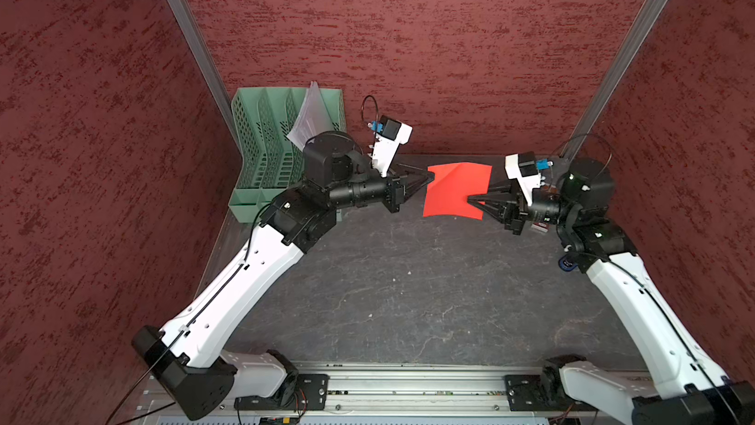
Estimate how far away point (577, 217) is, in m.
0.539
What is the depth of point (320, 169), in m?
0.450
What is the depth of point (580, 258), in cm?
52.5
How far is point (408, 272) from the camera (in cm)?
94.4
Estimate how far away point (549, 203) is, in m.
0.580
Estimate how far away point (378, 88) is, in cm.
105.4
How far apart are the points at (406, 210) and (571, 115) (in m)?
0.651
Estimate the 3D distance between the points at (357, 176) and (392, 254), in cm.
50.5
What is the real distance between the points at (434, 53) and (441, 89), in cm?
12.7
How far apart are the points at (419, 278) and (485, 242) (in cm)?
23.6
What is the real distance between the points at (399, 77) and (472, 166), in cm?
52.6
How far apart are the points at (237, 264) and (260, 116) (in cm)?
70.0
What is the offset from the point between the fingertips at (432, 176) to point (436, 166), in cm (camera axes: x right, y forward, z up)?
0.6, -0.8, 1.7
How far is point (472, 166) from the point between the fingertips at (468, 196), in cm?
6.3
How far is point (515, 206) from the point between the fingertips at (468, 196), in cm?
8.6
